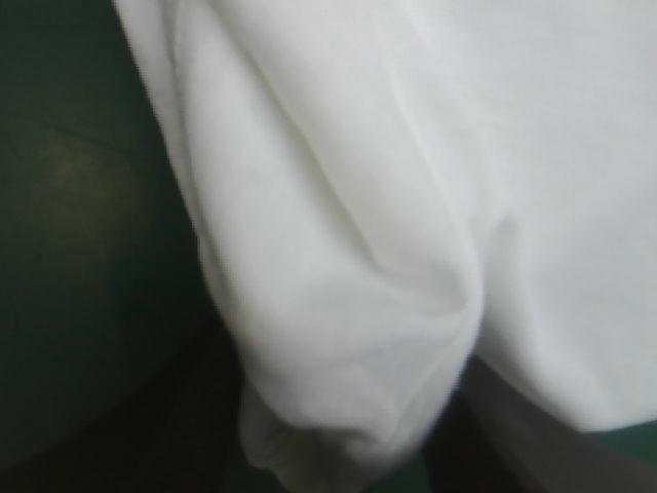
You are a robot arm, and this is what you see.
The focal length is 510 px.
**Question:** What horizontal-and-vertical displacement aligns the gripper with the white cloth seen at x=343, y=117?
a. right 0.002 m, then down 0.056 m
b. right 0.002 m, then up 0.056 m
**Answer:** b.

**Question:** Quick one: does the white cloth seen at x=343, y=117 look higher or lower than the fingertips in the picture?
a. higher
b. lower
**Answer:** a.

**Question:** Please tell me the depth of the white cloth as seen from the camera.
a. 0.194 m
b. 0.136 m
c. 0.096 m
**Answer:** c.

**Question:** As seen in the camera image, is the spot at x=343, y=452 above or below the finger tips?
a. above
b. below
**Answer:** b.

